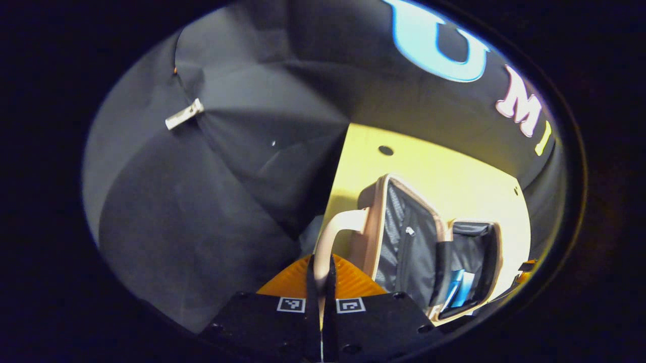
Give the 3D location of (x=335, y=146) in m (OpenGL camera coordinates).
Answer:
(0.035, 0.166, -0.607)

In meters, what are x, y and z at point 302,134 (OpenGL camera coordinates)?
(-0.079, 0.184, -0.498)

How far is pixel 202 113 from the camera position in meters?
0.24

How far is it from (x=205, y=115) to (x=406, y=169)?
56.9 centimetres

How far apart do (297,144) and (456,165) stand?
600 mm

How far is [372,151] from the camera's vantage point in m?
0.50

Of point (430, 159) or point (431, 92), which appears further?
point (430, 159)

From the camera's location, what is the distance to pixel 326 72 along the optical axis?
349mm

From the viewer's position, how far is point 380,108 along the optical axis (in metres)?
0.45

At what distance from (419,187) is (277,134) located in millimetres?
448

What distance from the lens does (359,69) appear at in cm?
32.3

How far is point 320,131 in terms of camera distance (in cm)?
53.5

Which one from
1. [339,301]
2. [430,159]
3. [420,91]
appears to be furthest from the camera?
[430,159]

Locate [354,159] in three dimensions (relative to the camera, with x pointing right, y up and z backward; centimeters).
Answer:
(8.3, 8.7, -47.7)

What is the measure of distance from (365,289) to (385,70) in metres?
0.49

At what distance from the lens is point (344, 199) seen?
1.304 ft

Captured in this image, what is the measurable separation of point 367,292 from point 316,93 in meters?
0.51

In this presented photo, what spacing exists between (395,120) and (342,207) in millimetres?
383

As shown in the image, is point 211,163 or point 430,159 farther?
point 430,159

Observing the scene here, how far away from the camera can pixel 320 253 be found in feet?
0.38

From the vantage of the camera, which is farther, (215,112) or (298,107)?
(298,107)

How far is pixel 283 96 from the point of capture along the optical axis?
36.6 cm

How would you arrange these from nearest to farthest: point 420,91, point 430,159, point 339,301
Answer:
point 339,301
point 420,91
point 430,159
